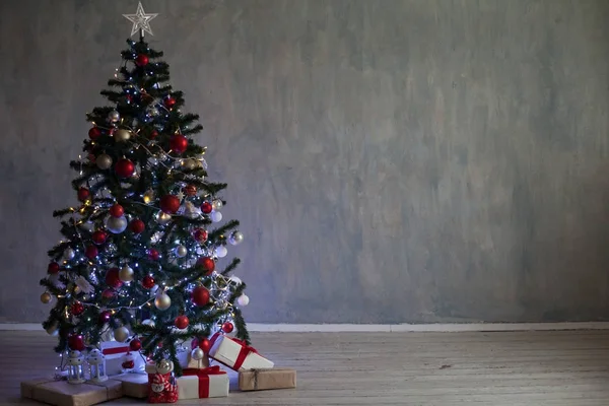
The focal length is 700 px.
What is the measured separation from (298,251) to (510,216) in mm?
1437

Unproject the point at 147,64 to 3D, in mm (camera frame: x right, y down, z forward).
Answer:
(-747, -660, 3312)

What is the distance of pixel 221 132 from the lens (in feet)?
15.3

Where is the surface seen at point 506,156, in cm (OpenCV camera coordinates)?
(136, -31, 466)

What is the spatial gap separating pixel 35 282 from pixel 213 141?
1.54 m

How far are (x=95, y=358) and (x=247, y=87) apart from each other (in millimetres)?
2146

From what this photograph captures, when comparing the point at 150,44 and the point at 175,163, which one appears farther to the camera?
the point at 150,44

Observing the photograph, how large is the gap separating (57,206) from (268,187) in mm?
1430

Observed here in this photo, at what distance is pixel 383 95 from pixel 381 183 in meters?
0.58

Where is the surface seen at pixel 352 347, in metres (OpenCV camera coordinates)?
(0.29, 0.87, 4.19)

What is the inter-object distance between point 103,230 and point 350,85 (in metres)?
2.11

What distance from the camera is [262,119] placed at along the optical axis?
15.3 ft

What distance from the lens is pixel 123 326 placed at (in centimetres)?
320

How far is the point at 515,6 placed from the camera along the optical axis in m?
4.64

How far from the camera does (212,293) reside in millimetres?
3361

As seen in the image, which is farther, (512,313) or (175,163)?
(512,313)

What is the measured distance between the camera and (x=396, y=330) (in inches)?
184

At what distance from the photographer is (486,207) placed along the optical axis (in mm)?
4672

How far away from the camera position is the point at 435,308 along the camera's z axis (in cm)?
469

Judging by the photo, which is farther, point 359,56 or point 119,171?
point 359,56

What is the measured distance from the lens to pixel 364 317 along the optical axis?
4.69 meters
